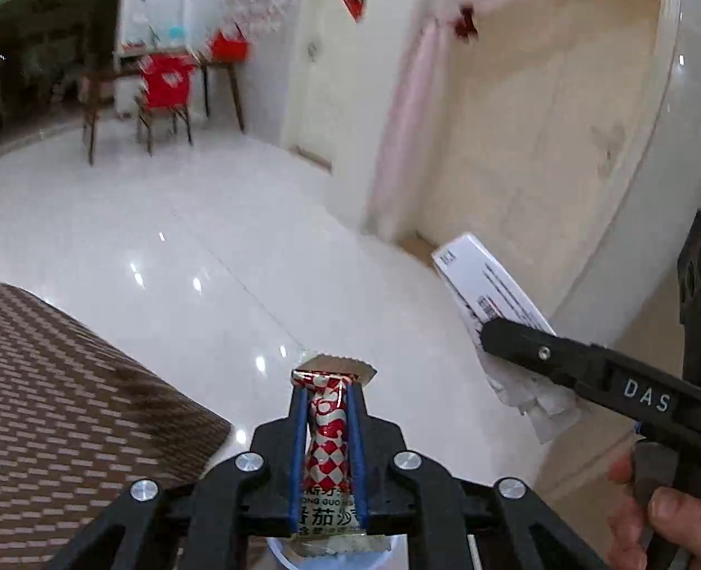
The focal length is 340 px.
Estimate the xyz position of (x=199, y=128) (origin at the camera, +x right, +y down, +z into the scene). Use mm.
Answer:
(-1459, -1591, 2921)

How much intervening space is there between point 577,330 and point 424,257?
34.29 inches

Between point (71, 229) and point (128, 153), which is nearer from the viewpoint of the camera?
point (71, 229)

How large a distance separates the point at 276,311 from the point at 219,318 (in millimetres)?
210

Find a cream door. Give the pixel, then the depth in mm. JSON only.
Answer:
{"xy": [543, 105], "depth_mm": 1218}

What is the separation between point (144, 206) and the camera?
5.375 feet

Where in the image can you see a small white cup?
(328, 566)

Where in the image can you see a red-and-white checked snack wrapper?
(329, 439)

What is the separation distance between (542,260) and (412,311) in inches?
29.16

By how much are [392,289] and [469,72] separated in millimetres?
1148

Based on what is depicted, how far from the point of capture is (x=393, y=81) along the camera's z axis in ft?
4.404

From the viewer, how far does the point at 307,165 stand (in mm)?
2483

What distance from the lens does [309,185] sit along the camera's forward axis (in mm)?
2193

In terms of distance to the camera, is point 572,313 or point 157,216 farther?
point 157,216

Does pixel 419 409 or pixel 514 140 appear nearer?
pixel 419 409

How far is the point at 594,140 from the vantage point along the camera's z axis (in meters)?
1.114

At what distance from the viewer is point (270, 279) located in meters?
1.377

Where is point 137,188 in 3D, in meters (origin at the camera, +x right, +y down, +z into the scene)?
(-1.314, -0.633, 1.795)

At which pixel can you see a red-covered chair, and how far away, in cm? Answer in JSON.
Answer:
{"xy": [166, 89], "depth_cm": 203.0}

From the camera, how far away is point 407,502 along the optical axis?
6.5 centimetres

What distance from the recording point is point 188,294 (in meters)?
1.207
